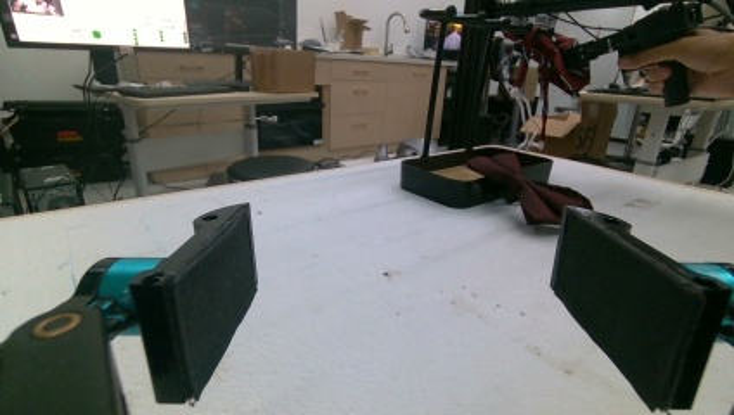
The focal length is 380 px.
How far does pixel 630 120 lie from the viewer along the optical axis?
10.686 ft

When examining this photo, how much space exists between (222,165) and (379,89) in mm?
1481

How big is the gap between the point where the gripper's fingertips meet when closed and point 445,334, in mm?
115

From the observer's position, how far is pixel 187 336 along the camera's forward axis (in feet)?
0.212

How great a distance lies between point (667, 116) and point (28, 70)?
339.3 centimetres

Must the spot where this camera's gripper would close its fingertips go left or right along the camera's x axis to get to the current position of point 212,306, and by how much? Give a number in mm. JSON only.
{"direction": "left", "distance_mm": 41}

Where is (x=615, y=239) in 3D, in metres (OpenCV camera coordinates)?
(0.051, 0.007, 0.076)

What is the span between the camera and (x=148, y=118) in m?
1.874

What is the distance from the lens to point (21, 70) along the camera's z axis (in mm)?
2157

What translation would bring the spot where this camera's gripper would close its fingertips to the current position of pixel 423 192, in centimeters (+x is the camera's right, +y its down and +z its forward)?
(5.2, -2.1, 29.9)

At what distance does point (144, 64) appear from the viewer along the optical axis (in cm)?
212.2

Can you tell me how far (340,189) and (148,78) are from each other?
223.0cm

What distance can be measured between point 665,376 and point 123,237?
1.091 feet

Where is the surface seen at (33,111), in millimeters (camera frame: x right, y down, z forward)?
(-1723, -491, 1932)

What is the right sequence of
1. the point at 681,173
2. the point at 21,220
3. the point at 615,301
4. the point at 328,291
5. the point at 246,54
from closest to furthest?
the point at 615,301, the point at 328,291, the point at 21,220, the point at 246,54, the point at 681,173

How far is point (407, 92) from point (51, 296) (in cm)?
314.3

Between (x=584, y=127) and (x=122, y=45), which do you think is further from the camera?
(x=584, y=127)

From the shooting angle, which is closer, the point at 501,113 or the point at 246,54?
the point at 246,54

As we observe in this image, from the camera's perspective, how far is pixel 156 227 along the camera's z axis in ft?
1.027

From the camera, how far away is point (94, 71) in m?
1.465

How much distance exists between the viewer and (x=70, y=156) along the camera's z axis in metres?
2.055

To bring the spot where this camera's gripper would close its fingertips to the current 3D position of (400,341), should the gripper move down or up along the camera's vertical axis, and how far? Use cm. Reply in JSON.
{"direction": "down", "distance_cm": 6.4}

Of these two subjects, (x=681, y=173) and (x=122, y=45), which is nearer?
(x=122, y=45)

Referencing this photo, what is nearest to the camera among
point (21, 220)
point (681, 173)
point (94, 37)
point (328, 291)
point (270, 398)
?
point (270, 398)

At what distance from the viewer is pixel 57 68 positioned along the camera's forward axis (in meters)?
2.234

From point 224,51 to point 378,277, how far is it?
71.11 inches

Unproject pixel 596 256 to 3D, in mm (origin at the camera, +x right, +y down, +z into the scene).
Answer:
(51, 11, 82)
